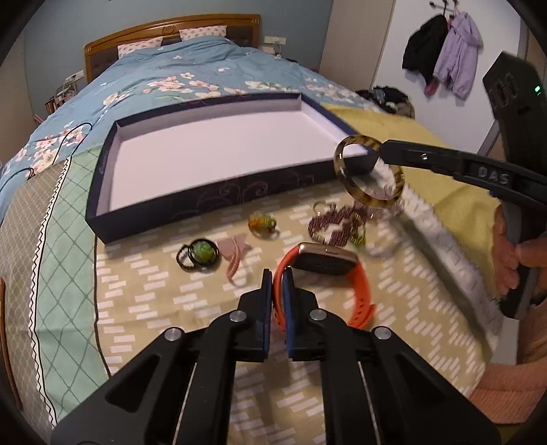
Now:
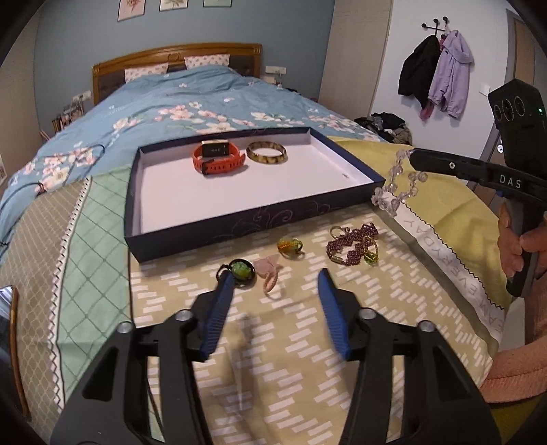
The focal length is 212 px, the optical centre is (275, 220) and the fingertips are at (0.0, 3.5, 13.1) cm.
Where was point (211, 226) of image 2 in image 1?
[173, 202]
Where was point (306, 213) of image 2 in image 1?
[285, 186]
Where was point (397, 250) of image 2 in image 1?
[390, 231]
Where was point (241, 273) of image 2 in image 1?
[202, 255]
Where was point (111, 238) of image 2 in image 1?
[82, 219]
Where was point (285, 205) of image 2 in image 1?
[258, 177]
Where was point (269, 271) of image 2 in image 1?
[235, 253]
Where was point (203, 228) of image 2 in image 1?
[164, 205]
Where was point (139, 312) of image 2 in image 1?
[101, 297]
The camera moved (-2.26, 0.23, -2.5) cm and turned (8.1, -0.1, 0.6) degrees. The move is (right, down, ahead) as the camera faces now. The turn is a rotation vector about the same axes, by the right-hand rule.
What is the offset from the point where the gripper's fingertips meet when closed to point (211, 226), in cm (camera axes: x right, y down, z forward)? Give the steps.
Same point in image 1: (173, 202)
Lens distortion: too large to triangulate
Estimated depth: about 16.6 cm
Right of the camera: about -5.2 cm
Down from the camera: about 0.5 cm
From the fingertips = (right, down, depth) - fingertips = (-5.2, 0.5, 16.6) - (0.0, 3.5, 13.1) = (-5.2, -3.0, 3.5) cm
If I closed now, would that point be between the fingertips? no
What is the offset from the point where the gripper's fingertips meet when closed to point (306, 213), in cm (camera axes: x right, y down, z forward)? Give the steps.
Same point in image 1: (285, 186)
Lens distortion: small
With the camera's turn undone = (285, 186) rotated by (-8.1, 0.1, -0.6) degrees = (285, 216)
Disparity in x = 285 - 306 = -21 px
Pixels from centre = 285 - 275 = 10 px
Depth = (focal length * move right - pixels from centre * move ahead) / disparity = (212 * (-2.26) - 10 * (-2.5)) / (-21) = (-479.12 - (-25)) / (-21) = -454.12 / (-21) = 21.6 cm
Right of the camera = (x - centre x) * depth / focal length = (306 - 275) * 21.6 / 212 = 3.2 cm
Down from the camera = (y - centre y) * depth / focal length = (213 - 220) * 21.6 / 212 = -0.7 cm
From the fingertips = (right, down, depth) - fingertips = (3.2, -0.7, 21.6) - (0.0, 3.5, 13.1) = (3.2, -4.2, 8.5) cm
If I closed now, would that point be between the fingertips? no
